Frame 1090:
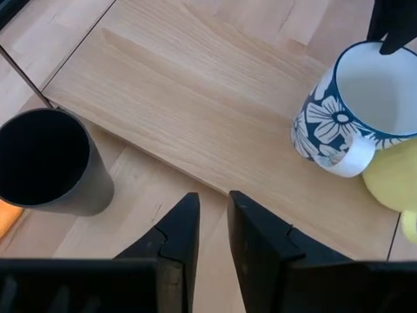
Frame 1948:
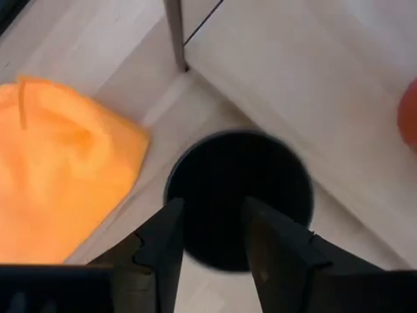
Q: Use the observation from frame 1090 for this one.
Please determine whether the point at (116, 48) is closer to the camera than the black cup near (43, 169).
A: No.
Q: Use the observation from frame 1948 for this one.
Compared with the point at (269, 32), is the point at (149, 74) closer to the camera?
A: No.
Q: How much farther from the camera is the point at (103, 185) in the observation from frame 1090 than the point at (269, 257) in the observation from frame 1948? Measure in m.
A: 0.177 meters.
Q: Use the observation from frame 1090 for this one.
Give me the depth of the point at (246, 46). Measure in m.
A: 0.355 meters.
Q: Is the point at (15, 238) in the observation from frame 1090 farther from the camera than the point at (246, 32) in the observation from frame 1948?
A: Yes.
